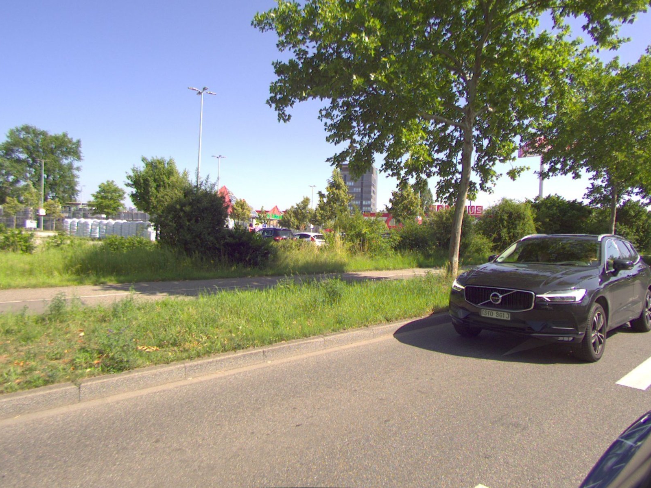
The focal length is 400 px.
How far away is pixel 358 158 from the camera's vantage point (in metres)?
12.2

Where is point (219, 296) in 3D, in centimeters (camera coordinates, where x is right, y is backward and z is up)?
(-229, -857, -108)

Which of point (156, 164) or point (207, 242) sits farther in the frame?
point (156, 164)

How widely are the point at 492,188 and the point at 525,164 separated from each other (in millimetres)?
1156

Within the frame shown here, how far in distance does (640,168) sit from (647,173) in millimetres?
4322

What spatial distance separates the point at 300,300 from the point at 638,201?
191ft

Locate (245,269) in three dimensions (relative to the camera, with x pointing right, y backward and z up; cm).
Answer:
(-296, -1481, -88)

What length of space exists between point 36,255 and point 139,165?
23329 mm

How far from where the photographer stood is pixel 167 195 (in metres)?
14.5

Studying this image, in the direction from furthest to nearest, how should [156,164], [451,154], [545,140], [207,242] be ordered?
1. [156,164]
2. [545,140]
3. [207,242]
4. [451,154]

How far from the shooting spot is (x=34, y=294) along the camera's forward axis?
346 inches

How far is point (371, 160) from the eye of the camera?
1210 centimetres

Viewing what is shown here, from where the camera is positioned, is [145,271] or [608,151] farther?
[608,151]

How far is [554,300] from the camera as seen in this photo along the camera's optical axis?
5.13m

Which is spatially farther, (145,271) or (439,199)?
(439,199)

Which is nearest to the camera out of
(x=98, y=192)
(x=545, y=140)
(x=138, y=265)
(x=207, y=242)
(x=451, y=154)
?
(x=138, y=265)

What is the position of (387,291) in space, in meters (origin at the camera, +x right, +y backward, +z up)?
(1.27, -8.37, -0.93)

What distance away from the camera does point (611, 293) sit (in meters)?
5.72

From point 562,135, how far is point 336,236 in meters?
12.5

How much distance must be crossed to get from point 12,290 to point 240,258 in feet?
23.9

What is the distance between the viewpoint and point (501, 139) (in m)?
12.1

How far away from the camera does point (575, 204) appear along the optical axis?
34805 mm

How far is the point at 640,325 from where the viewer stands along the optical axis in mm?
7201
